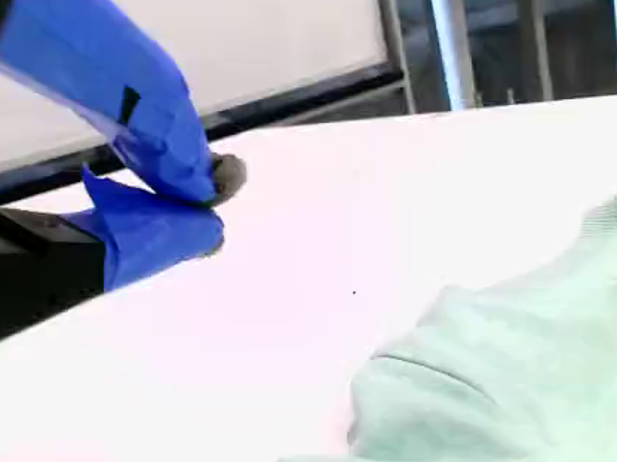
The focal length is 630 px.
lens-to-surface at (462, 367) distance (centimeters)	16.2
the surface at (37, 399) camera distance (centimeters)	22.3
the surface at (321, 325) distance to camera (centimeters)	23.3
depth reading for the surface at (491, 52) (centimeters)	173.7
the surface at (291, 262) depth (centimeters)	31.7
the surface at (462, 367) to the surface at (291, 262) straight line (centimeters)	16.3
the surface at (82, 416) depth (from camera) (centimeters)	20.2
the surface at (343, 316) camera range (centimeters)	23.6
